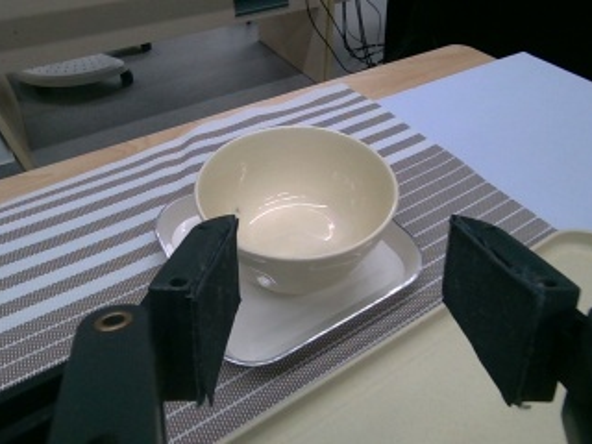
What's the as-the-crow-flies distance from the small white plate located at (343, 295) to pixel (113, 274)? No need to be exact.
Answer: 157mm
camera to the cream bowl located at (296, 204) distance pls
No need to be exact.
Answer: 296mm
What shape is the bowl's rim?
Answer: Round
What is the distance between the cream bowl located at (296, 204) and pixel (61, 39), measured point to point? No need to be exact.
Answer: 1200mm
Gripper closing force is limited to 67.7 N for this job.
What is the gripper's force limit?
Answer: The gripper's closing force is limited to 67.7 N.
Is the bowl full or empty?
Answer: Empty
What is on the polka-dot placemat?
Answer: It's striped, not polka-dot; a tray holding a bowl.
